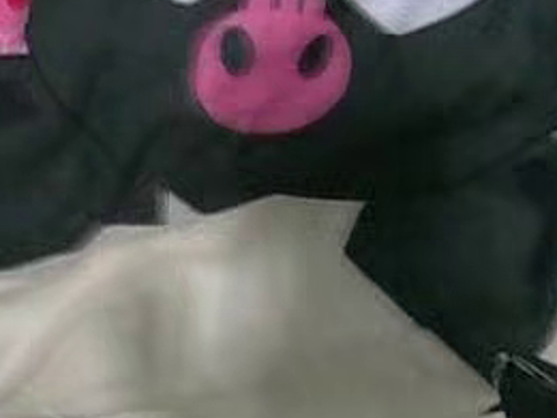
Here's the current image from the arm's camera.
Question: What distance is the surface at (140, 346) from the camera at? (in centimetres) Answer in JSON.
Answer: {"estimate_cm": 26.4}

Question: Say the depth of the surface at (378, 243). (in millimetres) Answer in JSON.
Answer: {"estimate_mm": 253}

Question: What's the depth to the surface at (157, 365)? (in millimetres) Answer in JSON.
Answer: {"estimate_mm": 267}

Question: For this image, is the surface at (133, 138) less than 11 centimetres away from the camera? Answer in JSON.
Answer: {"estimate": false}

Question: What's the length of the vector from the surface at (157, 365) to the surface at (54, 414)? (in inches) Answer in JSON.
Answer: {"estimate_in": 1.7}

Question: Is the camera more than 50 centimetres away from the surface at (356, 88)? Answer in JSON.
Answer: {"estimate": false}

